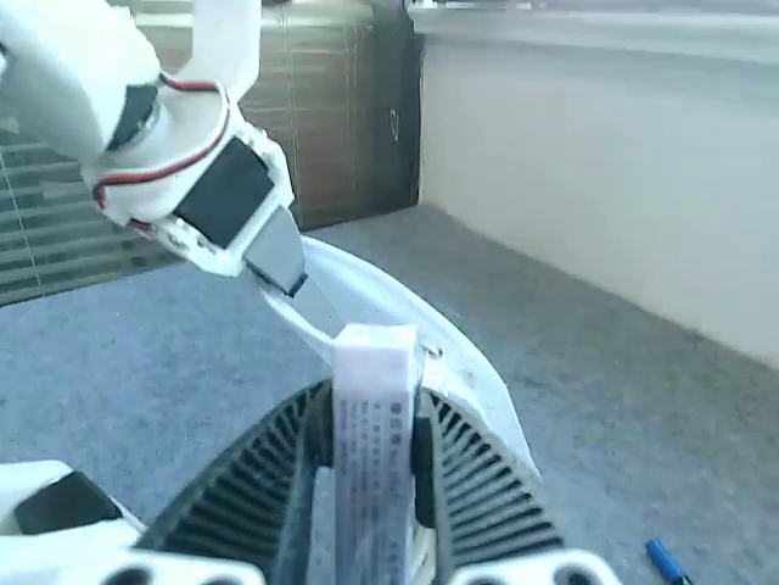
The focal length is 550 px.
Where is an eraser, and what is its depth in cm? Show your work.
Position in the image: (374, 445)
Edges: (334, 454), (410, 454)
Span in the image = 410 - 334 = 76 px
Physical span ~ 1.6 cm
Depth = focal length * physical span / span in the image = 550 * 1.6 / 76 = 11.6 cm
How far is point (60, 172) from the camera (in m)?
0.612
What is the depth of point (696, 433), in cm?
41.0
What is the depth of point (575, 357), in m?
0.498
